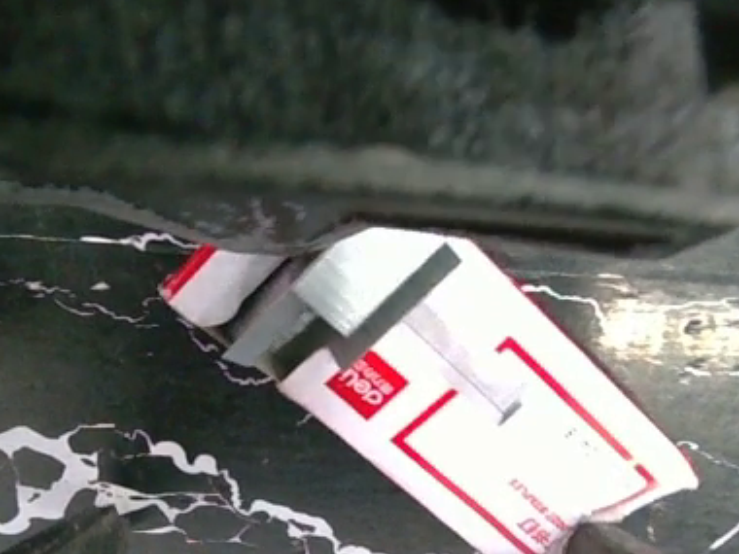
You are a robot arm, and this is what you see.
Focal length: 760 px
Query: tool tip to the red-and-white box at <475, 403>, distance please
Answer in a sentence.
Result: Measured at the fingertips, my distance to the red-and-white box at <475, 403> is 3.7 centimetres.
